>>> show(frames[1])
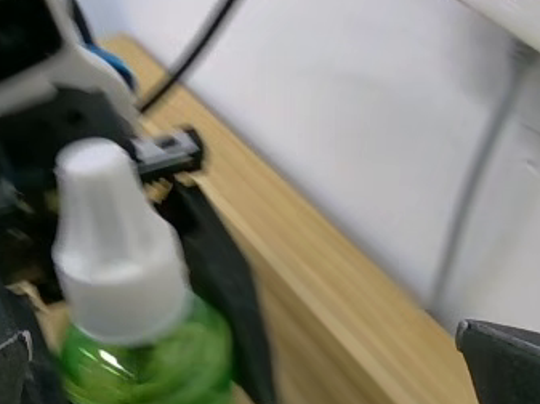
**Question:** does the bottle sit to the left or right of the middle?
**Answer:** Left

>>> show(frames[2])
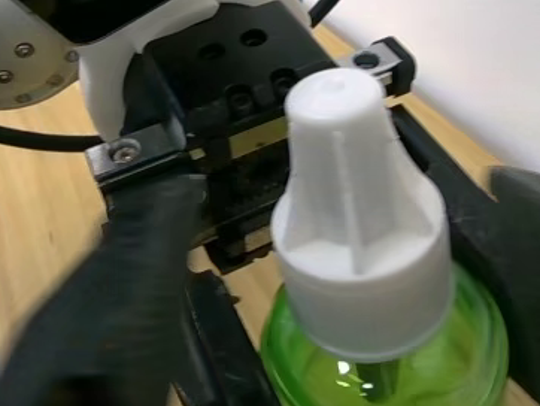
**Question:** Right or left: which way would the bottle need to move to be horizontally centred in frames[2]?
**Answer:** Left

